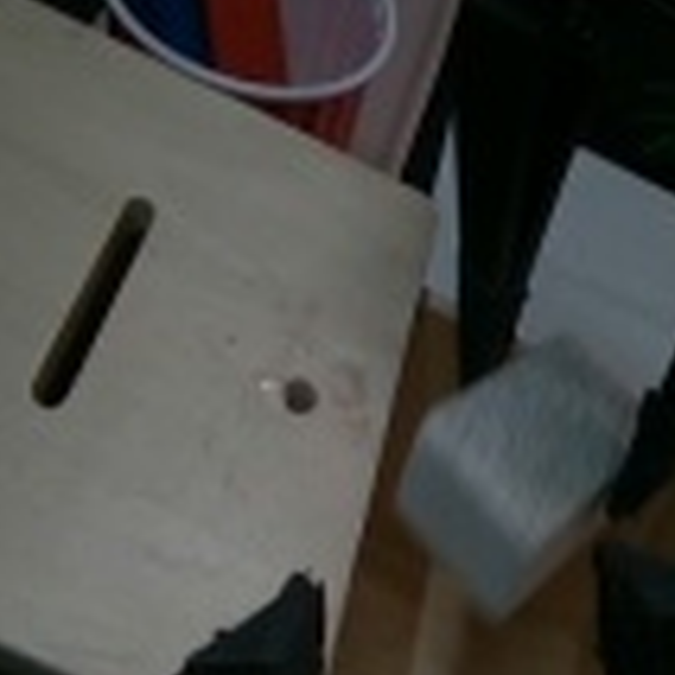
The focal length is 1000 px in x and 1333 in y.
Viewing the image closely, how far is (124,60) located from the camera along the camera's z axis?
296 mm

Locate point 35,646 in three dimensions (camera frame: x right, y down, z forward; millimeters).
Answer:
(-58, 45, 197)

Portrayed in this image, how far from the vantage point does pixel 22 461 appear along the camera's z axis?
217 millimetres

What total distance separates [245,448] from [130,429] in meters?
0.03

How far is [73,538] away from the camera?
0.21 m

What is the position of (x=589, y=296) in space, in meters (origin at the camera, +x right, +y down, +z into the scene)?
(0.116, -0.014, 0.455)

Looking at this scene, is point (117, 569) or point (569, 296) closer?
point (117, 569)

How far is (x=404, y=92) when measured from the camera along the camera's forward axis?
1.655 ft

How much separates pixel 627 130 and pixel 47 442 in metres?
0.40

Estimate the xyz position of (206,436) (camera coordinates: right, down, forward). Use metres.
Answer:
(-0.029, 0.017, 0.230)

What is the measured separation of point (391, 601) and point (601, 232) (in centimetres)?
21.1

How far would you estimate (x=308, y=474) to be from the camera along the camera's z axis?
0.756 feet

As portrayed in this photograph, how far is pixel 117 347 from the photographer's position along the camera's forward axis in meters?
0.24

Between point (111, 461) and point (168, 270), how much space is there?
4.7cm

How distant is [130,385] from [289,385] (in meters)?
0.04

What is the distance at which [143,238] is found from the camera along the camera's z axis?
0.26 metres

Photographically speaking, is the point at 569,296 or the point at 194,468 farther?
the point at 569,296

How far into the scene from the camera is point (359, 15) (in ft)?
1.18

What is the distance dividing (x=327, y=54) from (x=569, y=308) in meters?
0.14

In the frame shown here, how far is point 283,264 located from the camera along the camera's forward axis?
0.873 feet
